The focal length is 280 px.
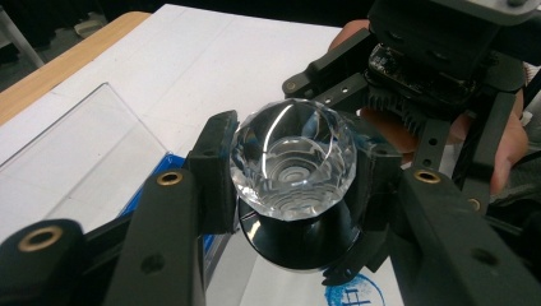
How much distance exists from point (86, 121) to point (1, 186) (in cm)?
6.6

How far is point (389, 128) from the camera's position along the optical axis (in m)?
0.164

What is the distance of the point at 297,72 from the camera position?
0.383 meters

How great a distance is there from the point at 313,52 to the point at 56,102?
13.87 inches

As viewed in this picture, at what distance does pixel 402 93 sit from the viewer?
0.476 ft

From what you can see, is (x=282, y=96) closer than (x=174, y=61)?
Yes

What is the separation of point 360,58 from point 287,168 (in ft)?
0.369

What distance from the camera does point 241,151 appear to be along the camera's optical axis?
88 mm

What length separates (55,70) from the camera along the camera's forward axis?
1.391 ft

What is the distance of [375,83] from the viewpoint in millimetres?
154

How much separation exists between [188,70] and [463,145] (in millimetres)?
349

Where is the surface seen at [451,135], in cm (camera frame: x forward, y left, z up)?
(15.9, -10.4, 1.0)

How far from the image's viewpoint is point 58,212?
0.818 feet

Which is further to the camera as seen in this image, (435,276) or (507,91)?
(507,91)

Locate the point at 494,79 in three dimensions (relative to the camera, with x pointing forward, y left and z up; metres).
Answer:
(0.131, -0.107, 0.035)

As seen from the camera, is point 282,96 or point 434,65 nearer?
point 434,65

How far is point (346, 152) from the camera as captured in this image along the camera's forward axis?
85 mm
